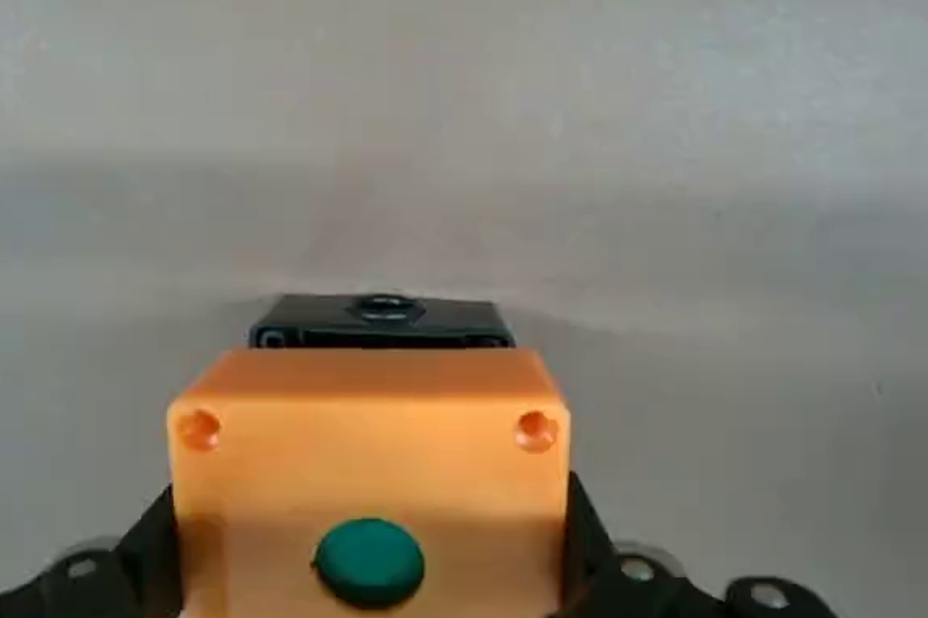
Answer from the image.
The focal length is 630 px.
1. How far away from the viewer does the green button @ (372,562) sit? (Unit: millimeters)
roughly 120 mm
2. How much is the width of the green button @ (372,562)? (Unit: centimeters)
roughly 2.1 cm
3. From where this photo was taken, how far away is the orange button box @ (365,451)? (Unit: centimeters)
roughly 11.6 cm
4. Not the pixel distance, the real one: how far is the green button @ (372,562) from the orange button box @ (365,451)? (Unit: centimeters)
roughly 2.3 cm
